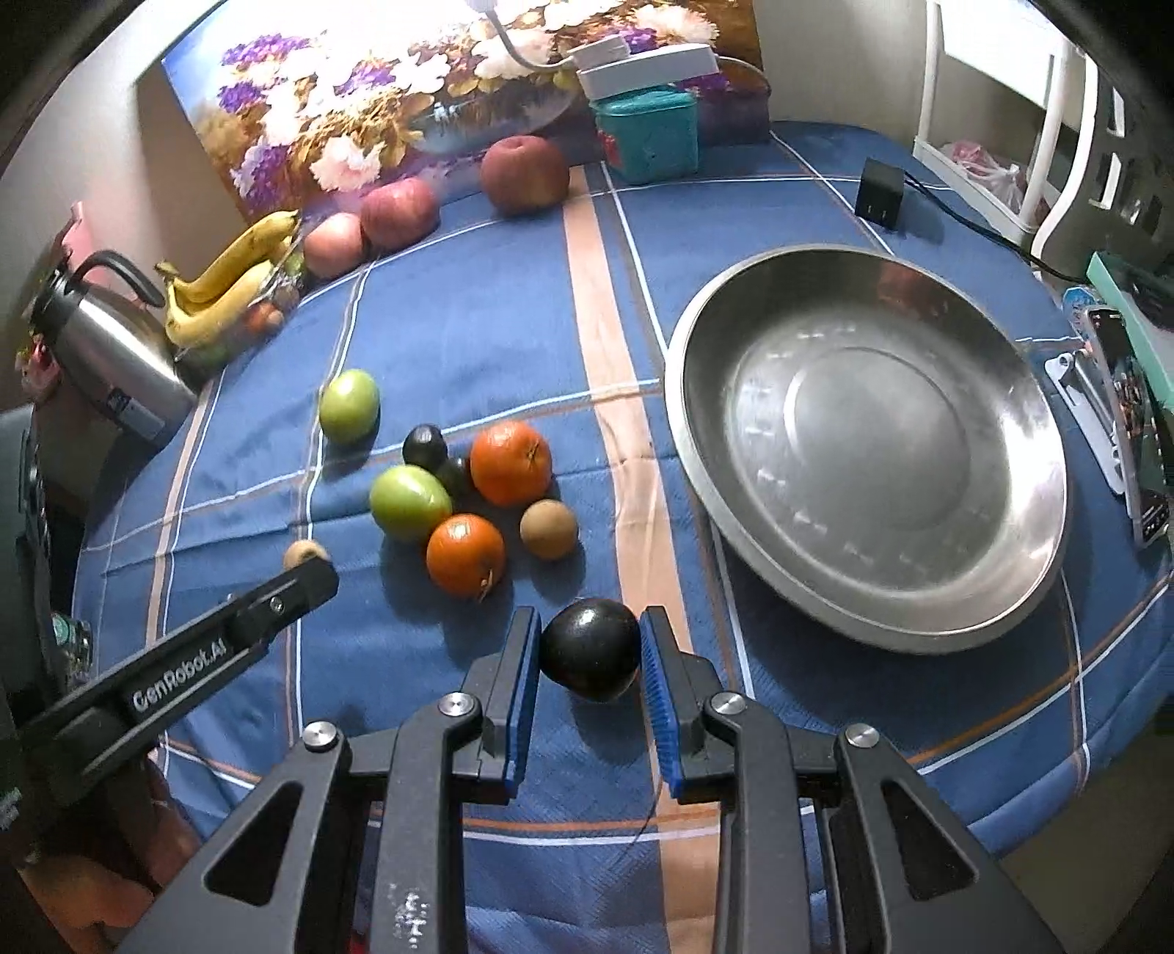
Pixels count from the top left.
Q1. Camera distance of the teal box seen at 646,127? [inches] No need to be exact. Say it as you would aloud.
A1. Eleven inches.

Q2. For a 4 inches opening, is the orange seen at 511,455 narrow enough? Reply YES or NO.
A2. YES.

